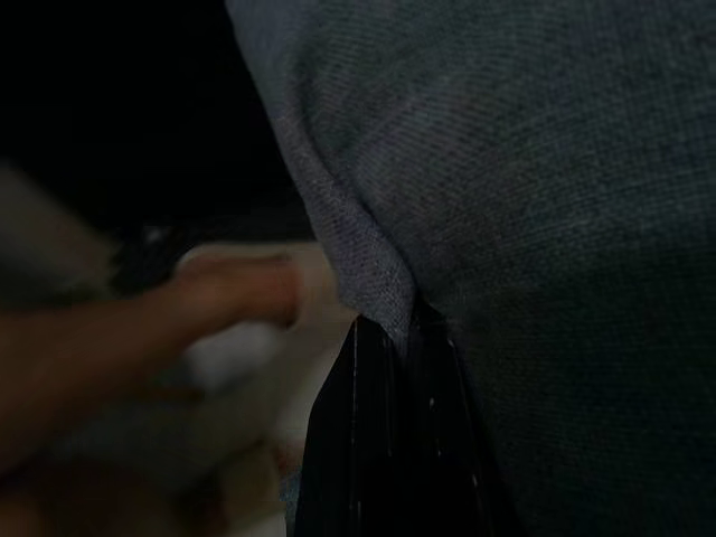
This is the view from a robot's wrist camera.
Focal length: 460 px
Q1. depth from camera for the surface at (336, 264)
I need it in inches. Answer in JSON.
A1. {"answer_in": 4}

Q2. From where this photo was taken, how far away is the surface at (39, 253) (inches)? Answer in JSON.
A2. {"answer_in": 34}

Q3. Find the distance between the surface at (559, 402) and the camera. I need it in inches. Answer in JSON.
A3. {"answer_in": 3}

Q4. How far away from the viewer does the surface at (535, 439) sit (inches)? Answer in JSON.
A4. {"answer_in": 3}

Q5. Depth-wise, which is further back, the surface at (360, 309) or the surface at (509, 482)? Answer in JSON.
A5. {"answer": "surface at (360, 309)"}

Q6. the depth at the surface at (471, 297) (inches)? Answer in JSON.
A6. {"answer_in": 3}

